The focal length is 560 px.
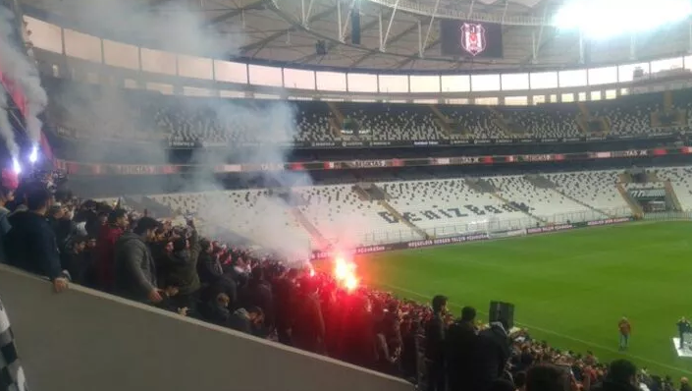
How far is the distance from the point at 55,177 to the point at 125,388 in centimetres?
1037

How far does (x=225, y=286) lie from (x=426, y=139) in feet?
118

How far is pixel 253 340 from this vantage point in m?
3.18

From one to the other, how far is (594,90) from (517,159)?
33.2 ft

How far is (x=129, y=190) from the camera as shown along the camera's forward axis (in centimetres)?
2663

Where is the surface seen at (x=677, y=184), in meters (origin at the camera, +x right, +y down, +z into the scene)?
(23.29, -0.79, 39.66)

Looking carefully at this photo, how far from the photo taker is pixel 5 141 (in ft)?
26.7

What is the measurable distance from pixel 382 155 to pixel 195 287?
3481 cm

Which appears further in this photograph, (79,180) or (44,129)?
(79,180)

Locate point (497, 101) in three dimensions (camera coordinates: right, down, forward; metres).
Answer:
(12.18, -7.55, 45.45)

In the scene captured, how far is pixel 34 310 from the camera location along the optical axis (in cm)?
263

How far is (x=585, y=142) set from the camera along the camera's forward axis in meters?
42.9

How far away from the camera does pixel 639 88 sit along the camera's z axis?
145 ft

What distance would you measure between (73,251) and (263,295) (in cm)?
182

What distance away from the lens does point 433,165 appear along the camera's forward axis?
132ft

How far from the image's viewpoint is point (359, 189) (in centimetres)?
3554

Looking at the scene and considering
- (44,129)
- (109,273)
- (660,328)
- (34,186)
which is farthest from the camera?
(44,129)

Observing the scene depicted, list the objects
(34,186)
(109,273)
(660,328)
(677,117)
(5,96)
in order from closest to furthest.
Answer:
(34,186), (109,273), (5,96), (660,328), (677,117)

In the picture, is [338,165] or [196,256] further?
[338,165]

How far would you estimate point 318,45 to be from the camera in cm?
2928

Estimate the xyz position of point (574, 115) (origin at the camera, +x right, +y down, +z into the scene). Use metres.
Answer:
(18.13, -6.34, 44.76)

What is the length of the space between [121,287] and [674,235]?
30.2m

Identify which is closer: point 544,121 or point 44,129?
point 44,129
